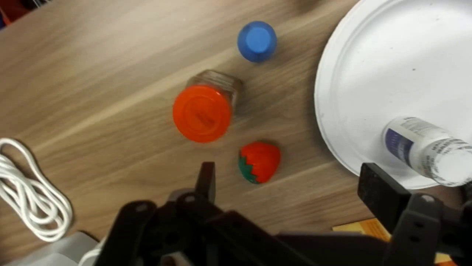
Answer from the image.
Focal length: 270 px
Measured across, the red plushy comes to 5cm.
